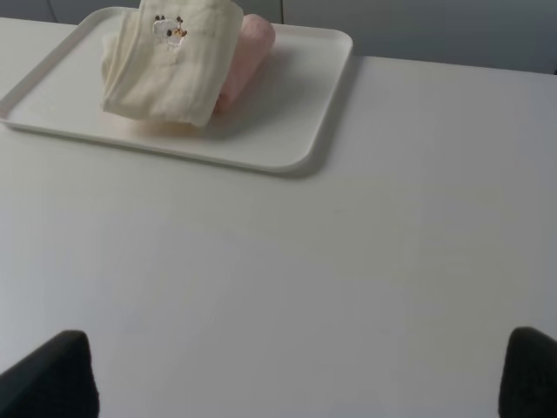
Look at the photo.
> Estimate the distance between the camera and the tray at (296, 114). Report lengths in cm. Use a full sentence.
Judging by eye, the tray at (296, 114) is 55.7cm from the camera.
> For this image, determine the depth of the folded pink towel at (251, 44). Report lengths in cm. Use a full sentence.
The folded pink towel at (251, 44) has a depth from the camera of 58.7cm.
> How far back from the lens is the cream towel at (171, 61), in cm? Use a full sentence.
The photo places the cream towel at (171, 61) at a depth of 52.4cm.
> Which of the two, the spot at (526, 264) or the spot at (518, 160), is further from the camera? Use a full sentence.
Comparing the spot at (518, 160) and the spot at (526, 264), the more distant object is the spot at (518, 160).
